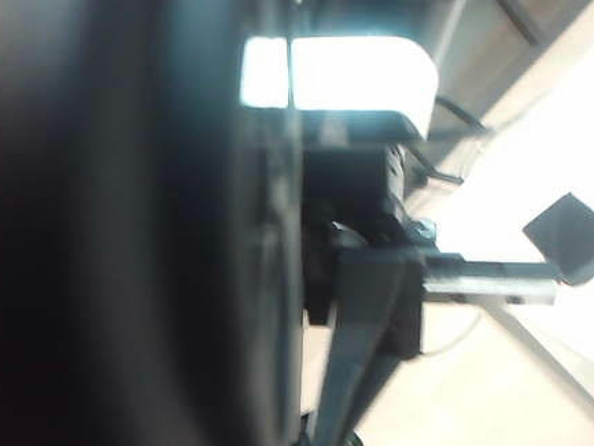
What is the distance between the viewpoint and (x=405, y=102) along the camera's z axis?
18.8 cm

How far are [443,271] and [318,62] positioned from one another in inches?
3.74

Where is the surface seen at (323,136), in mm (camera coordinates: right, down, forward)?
(8, -28, 202)

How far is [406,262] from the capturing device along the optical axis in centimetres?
21.4

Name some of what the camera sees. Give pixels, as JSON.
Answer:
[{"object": "dark blurred mass", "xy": [77, 233]}]

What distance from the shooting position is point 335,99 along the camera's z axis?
19.1 centimetres

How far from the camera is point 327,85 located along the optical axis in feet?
0.627

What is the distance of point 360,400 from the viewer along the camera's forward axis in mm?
215

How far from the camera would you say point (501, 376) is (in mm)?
631

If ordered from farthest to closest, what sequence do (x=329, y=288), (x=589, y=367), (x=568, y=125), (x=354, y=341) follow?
(x=568, y=125), (x=589, y=367), (x=329, y=288), (x=354, y=341)

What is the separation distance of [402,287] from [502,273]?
0.150ft

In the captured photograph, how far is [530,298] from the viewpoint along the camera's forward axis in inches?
9.41

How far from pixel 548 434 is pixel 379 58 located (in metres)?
0.464

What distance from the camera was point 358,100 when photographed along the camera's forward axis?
190 millimetres

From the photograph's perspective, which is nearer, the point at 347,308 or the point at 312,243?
the point at 347,308

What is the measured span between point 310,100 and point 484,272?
0.100m

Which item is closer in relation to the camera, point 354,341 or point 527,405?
point 354,341

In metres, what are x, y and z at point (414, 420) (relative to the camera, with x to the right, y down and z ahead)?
(0.130, 0.217, 0.685)
